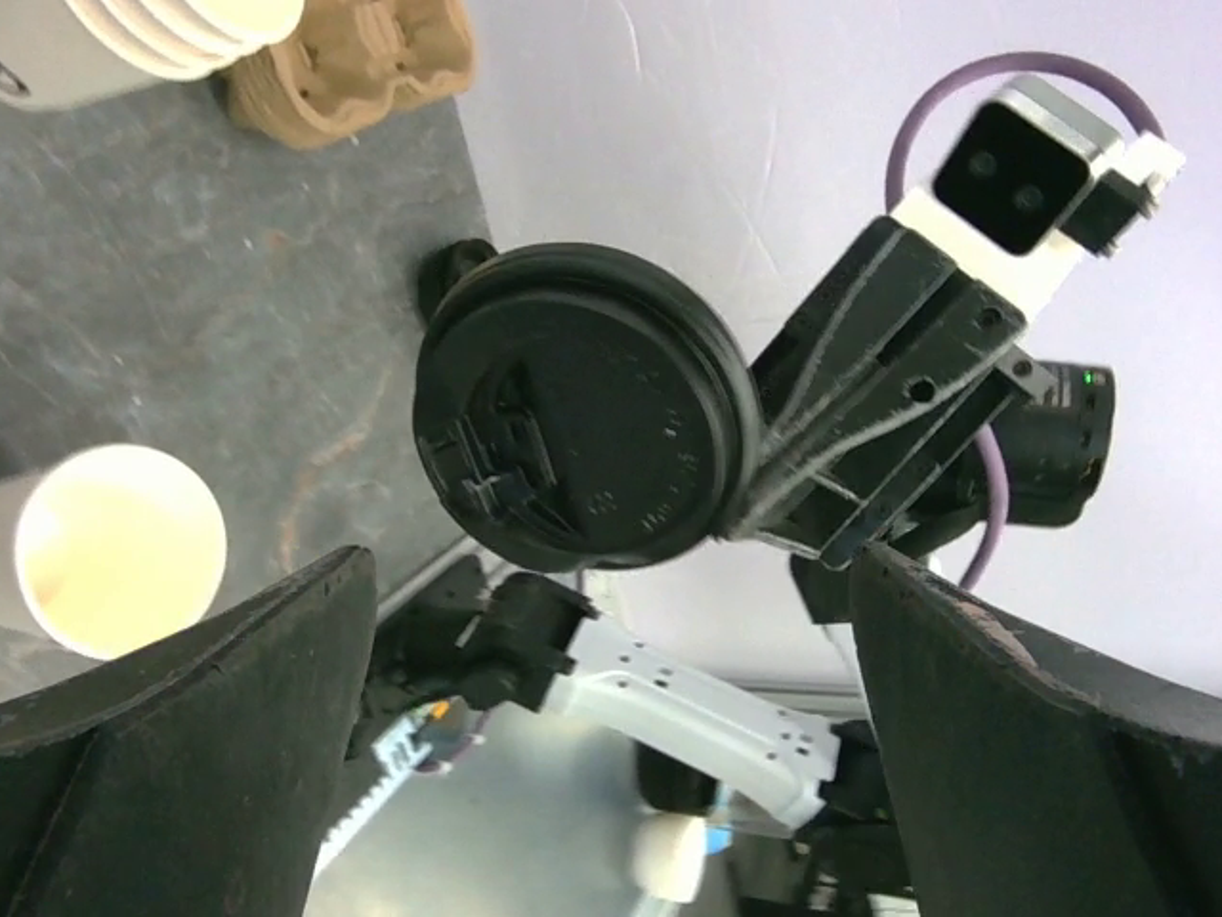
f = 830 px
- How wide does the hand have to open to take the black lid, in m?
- Approx. 0.083 meters.
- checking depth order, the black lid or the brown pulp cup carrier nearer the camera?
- The black lid.
